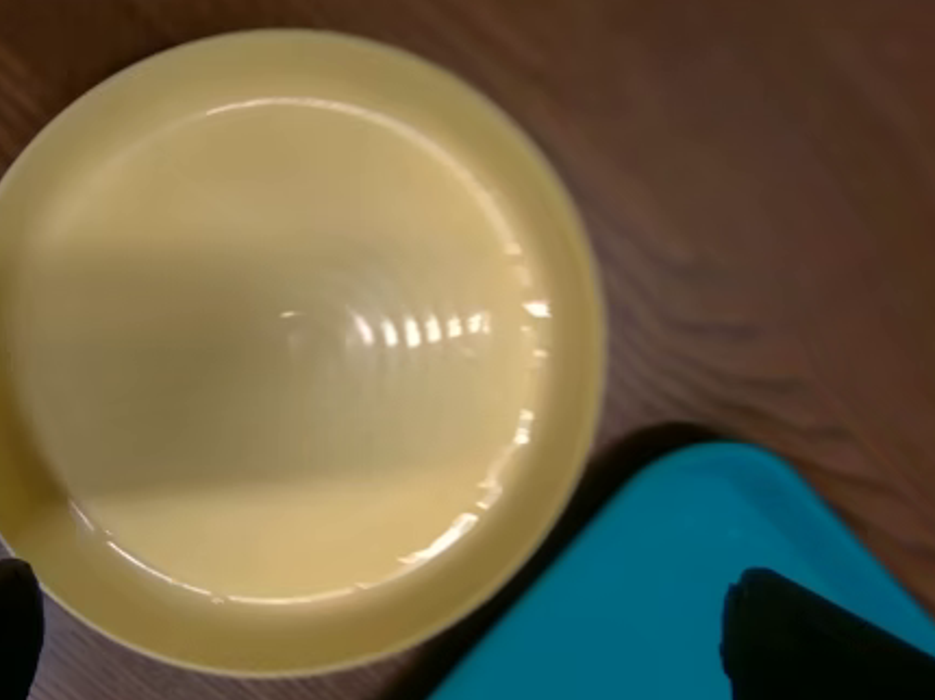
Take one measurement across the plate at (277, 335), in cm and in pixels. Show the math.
Real size ≈ 18.6 cm
Edges: (276, 31), (276, 672)
Size in the image = 672 - 31 = 641 px
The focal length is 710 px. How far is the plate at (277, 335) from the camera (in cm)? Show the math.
Distance from the camera = focal length × real size / size in the image = 710 × 18.6 / 641 = 20.6 cm
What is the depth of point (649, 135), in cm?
24.3
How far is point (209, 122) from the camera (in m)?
0.21
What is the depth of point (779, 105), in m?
0.25
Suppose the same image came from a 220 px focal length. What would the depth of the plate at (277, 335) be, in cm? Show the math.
Distance from the camera = focal length × real size / size in the image = 220 × 18.6 / 641 = 6.4 cm
